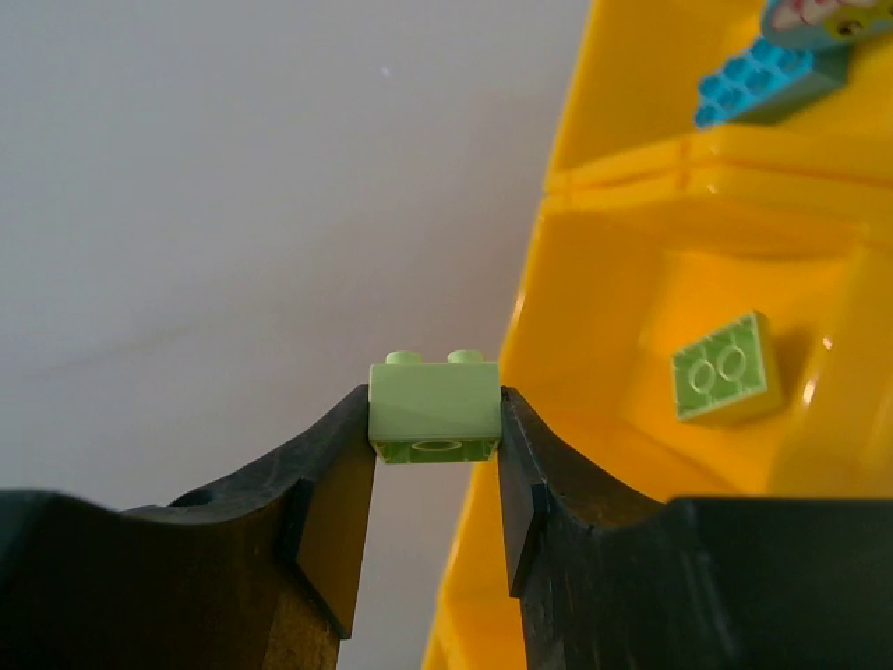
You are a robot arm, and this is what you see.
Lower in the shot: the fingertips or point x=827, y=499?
point x=827, y=499
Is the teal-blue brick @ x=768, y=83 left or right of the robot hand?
right
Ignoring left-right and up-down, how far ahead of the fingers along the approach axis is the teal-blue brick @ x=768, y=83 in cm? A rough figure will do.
14
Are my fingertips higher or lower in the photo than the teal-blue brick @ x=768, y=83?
lower
